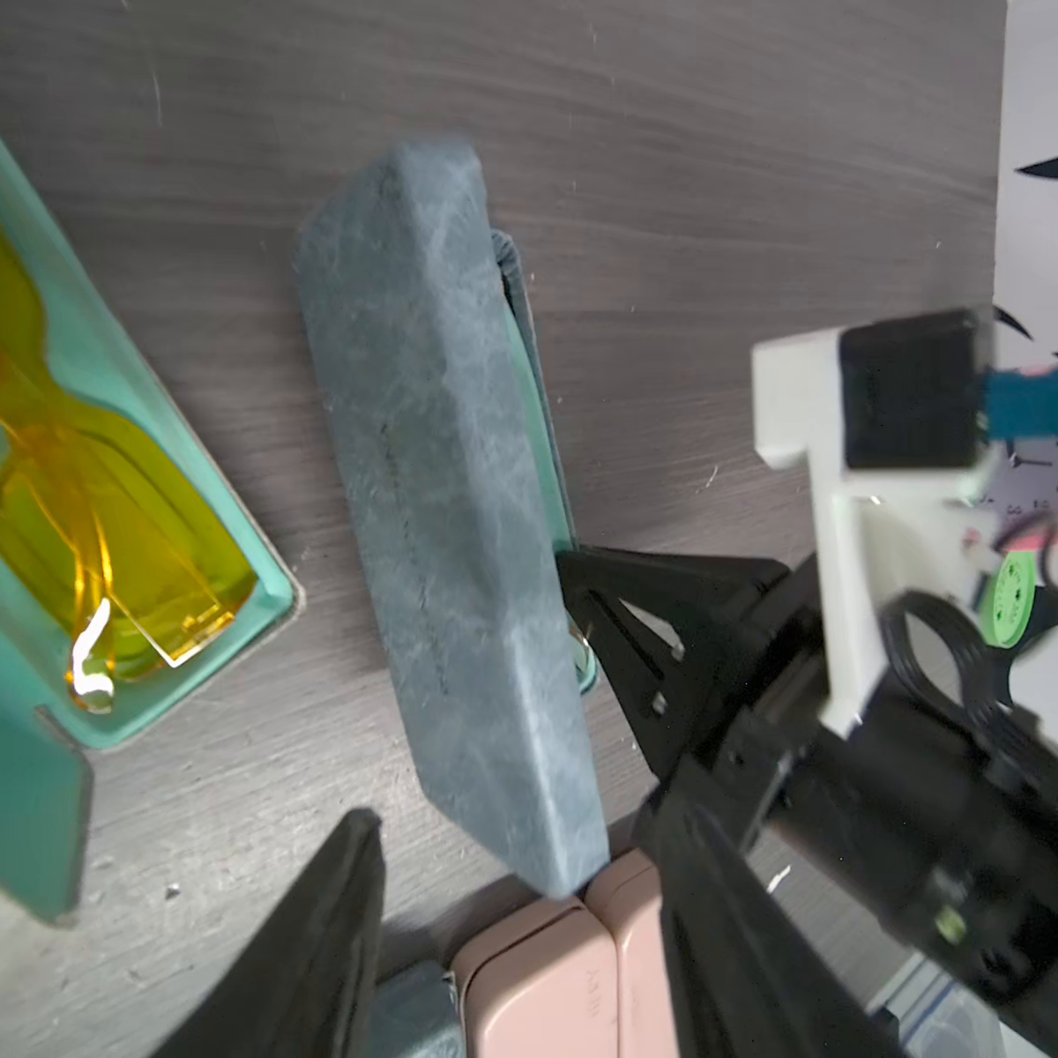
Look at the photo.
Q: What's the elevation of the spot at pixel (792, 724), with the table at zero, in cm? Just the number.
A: 12
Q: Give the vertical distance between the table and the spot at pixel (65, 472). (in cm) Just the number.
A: 2
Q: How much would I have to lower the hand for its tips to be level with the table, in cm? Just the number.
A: 12
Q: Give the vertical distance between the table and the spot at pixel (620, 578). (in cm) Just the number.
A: 7
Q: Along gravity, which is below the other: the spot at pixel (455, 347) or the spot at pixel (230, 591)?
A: spot at pixel (230, 591)
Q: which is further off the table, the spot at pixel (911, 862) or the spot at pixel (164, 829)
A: spot at pixel (911, 862)
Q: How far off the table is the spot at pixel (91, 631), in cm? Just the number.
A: 2
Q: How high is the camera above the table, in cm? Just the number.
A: 20
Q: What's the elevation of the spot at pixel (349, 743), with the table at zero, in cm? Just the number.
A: 0
